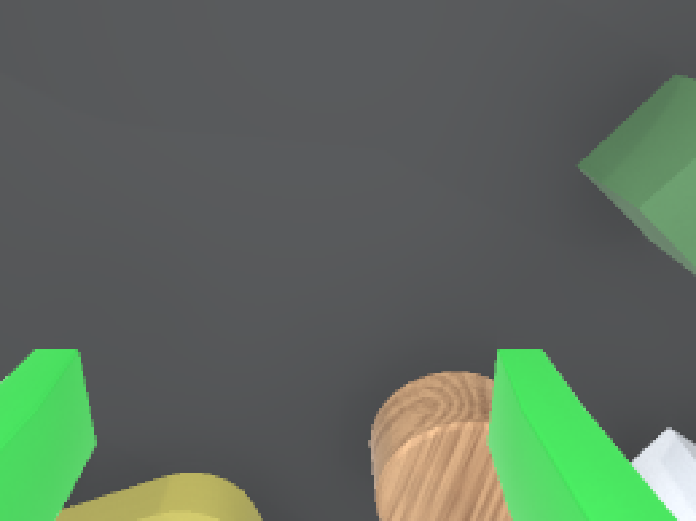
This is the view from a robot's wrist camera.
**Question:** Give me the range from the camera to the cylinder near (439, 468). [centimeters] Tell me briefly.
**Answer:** The distance between the lens and the cylinder near (439, 468) is 14.1 cm.

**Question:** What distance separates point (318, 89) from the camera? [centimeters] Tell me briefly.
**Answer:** From where the picture was taken, point (318, 89) is about 12.3 cm away.

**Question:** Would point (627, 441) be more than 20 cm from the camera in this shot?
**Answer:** no

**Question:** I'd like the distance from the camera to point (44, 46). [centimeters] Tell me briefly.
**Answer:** Point (44, 46) is at a depth of 11.7 cm.

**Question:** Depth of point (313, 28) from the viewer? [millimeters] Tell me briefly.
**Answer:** Along the camera's viewing axis, point (313, 28) is 117 mm out.

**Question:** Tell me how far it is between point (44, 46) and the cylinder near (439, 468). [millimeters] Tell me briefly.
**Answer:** Point (44, 46) and the cylinder near (439, 468) are 126 mm apart.

